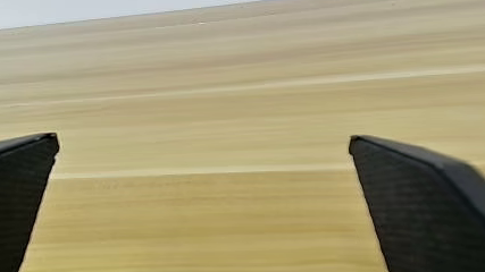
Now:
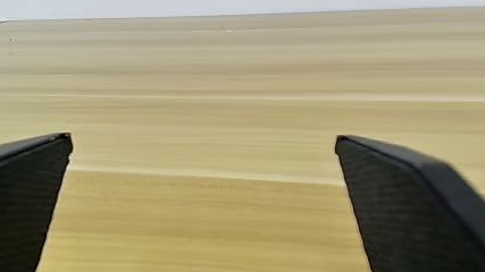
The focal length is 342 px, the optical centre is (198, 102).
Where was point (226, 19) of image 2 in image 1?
[203, 11]
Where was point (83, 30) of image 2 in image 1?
[58, 34]
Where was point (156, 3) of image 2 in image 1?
[130, 1]
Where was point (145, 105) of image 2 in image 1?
[126, 105]
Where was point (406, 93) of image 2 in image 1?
[385, 69]
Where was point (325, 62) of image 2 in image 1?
[304, 45]
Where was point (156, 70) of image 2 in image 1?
[135, 69]
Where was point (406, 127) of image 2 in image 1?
[387, 102]
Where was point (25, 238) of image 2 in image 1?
on the gripper
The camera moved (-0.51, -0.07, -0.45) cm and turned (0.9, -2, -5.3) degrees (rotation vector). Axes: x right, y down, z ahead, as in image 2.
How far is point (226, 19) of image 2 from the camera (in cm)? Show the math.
Same point in image 1: (203, 11)
Lens distortion: small
Corrected for the turn = (203, 11) rotated by (-0.9, 2, 5.3) degrees = (223, 18)
Parallax in x = 223 - 226 = -3 px, too small to triangulate
Estimated depth ≈ 55.4 cm
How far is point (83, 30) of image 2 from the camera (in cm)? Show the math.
Same point in image 1: (58, 34)
Lens distortion: small
Corrected for the turn = (58, 34) rotated by (-0.9, 2, 5.3) degrees = (79, 29)
Parallax in x = 79 - 83 = -4 px, too small to triangulate
Estimated depth ≈ 54.7 cm
